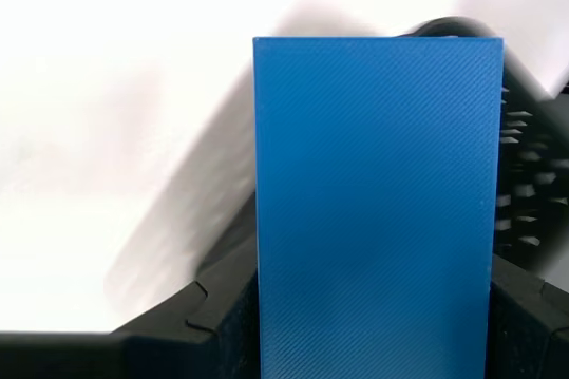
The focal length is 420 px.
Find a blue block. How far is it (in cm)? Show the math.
Pixel: (377, 128)
Edge pixels: (258, 233), (492, 233)
Size in the image = 492 - 258 = 234 px
True size ≈ 4.0 cm
Depth = focal length * true size / size in the image = 420 * 4.0 / 234 = 7.2 cm
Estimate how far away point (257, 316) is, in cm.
7.7
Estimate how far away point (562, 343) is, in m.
0.055
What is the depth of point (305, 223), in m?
0.072
